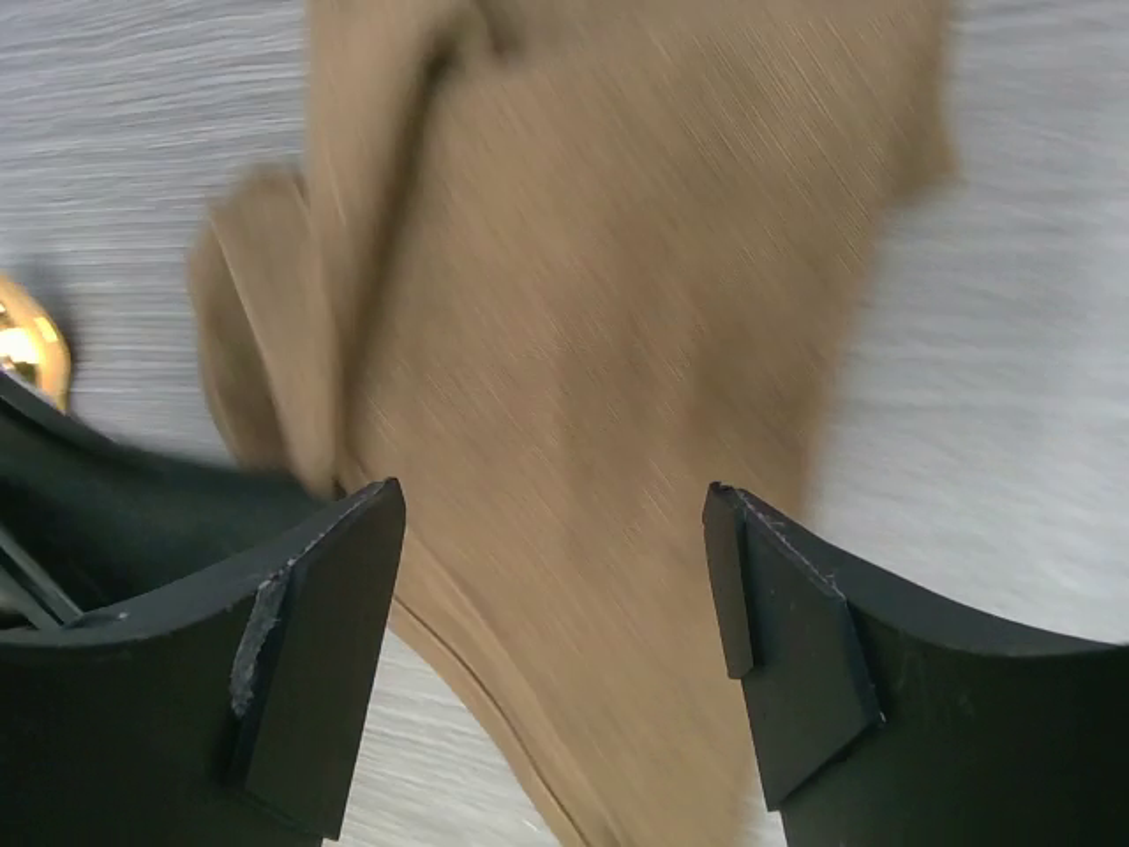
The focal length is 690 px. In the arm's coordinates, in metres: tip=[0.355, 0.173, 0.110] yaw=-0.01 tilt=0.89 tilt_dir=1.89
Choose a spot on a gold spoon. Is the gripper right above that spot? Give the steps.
Gold spoon: at (32, 348)
Going straight down, the gripper lands at: (660, 465)
Offset right in the picture: about -0.295 m
Offset up in the picture: about 0.043 m
Picture right, in the arm's axes = (cos(yaw), sin(yaw)) = (cos(-0.01), sin(-0.01)) = (1.000, -0.010)
Picture up, in the arm's axes = (-sin(yaw), cos(yaw)) = (0.010, 1.000)
Move = offset right * picture right + offset up * picture up = -0.295 * (1.000, -0.010) + 0.043 * (0.010, 1.000) = (-0.295, 0.046) m
Goal = tip + move = (0.355, 0.173) + (-0.295, 0.046) = (0.060, 0.219) m
Length of the move = sqrt((-0.295)^2 + 0.046^2) = 0.299 m
Lined up (within 0.02 m)? 0.299 >= 0.02, so no
